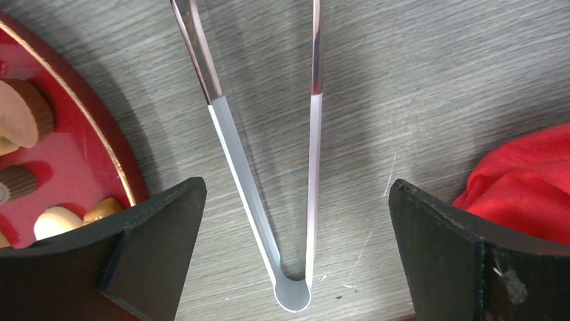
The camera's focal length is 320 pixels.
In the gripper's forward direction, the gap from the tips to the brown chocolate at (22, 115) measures 3 cm.
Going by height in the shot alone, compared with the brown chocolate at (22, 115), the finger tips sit lower.
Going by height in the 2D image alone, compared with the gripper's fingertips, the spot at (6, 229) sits lower.
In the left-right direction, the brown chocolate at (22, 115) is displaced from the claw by 14 cm to the left.
